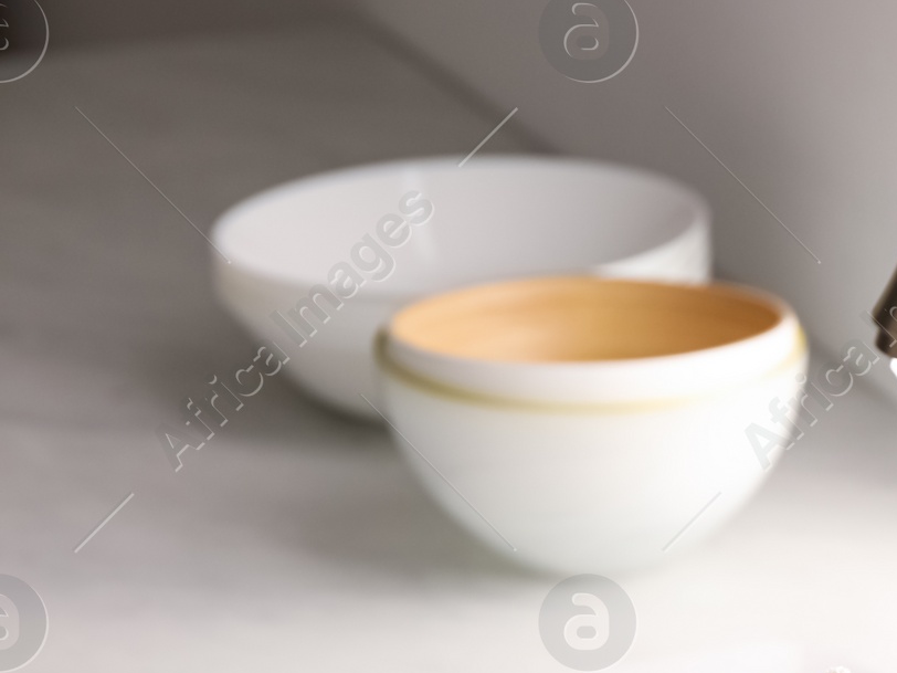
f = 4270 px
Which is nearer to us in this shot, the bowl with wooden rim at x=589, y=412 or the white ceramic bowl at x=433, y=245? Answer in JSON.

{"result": "bowl with wooden rim"}

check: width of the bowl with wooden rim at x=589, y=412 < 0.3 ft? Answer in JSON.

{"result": false}

